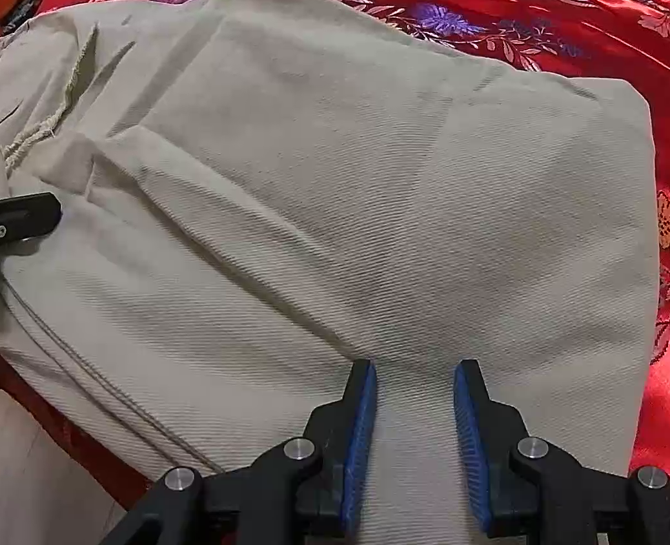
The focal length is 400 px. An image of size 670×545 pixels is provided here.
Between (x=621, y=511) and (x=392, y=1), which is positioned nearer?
(x=621, y=511)

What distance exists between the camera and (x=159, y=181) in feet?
0.431

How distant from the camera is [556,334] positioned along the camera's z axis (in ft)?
0.326

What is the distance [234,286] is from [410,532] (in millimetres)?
85

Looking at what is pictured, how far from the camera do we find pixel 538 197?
107mm

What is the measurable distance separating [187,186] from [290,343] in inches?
2.55

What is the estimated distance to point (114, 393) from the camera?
9.8cm

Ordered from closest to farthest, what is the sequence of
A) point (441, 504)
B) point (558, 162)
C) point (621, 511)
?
point (621, 511)
point (441, 504)
point (558, 162)

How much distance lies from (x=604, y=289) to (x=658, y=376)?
39 millimetres

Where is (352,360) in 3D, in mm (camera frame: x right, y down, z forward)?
(5, 25, 110)

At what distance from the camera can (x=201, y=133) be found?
5.36 inches

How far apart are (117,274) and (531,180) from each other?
5.44 inches

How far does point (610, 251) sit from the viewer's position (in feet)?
0.329

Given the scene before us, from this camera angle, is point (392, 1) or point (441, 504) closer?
point (441, 504)

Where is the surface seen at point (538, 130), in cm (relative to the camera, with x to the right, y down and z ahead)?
(6.5, -4.7, 11.2)

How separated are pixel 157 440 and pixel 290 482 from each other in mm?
47

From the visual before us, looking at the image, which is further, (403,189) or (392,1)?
(392,1)

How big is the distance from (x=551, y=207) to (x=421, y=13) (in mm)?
220

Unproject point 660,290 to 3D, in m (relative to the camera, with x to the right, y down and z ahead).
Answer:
(0.119, 0.007, 0.111)

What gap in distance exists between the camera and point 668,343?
0.327 feet

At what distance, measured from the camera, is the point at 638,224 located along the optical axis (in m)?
0.102

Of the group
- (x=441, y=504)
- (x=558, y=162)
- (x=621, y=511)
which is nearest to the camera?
(x=621, y=511)

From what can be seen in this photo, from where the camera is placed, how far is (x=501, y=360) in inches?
4.04
